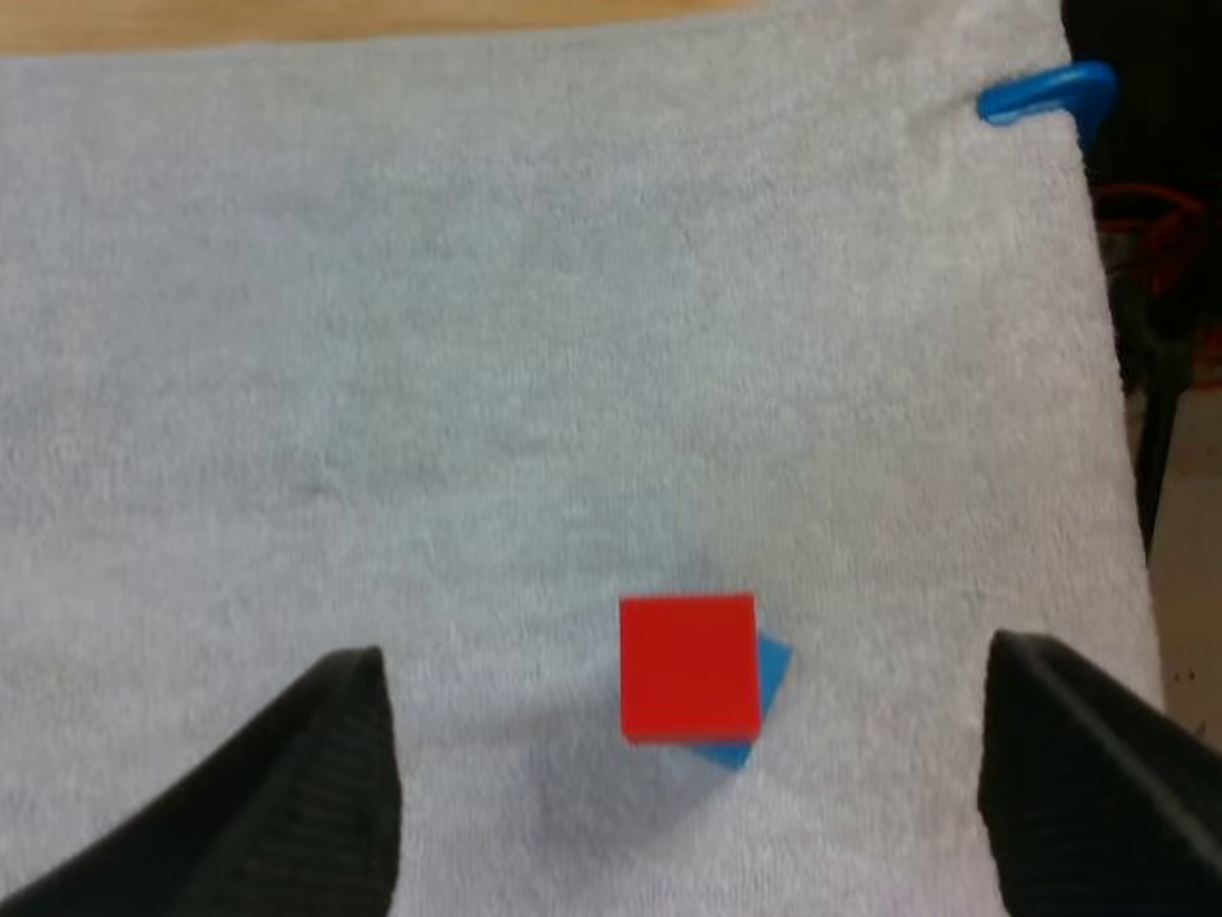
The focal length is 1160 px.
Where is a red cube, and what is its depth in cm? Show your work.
Location: (690, 658)
Endpoints: (688, 596), (691, 739)
Apparent size = sqrt((691 - 688)^2 + (739 - 596)^2) = 143 px
Real size ≈ 3.9 cm
Distance from the camera = focal length * real size / apparent size = 1160 * 3.9 / 143 = 31.6 cm
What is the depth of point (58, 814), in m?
0.39
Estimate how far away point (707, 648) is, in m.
0.32
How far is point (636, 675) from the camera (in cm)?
32.4
